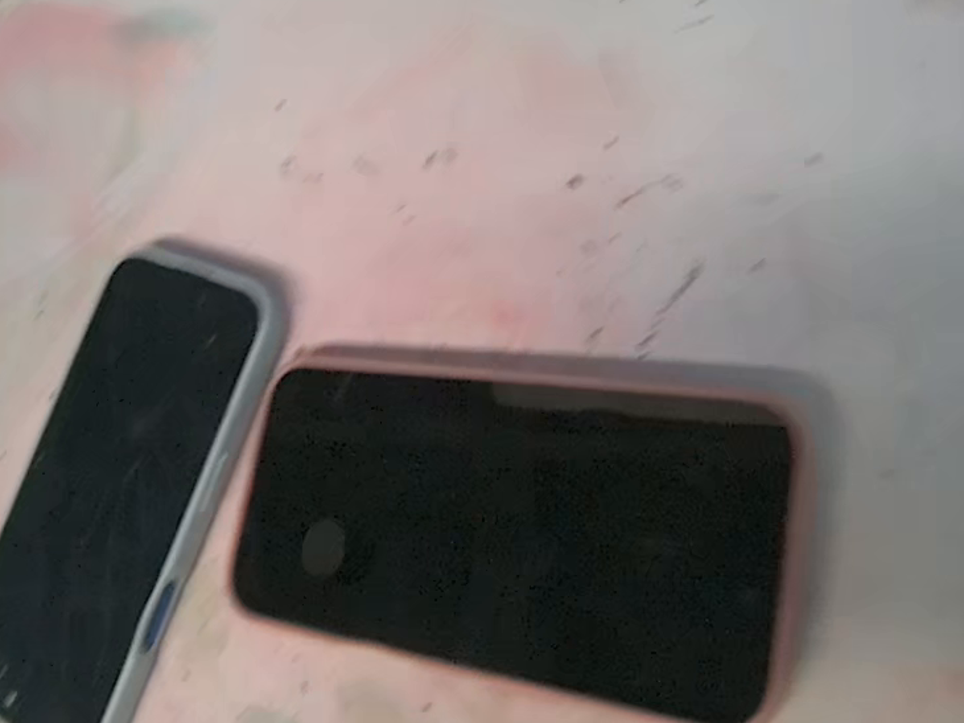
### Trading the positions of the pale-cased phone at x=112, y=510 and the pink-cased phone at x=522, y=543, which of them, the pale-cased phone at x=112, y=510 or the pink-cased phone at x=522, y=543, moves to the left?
the pink-cased phone

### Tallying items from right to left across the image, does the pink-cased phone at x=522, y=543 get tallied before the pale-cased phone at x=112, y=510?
yes

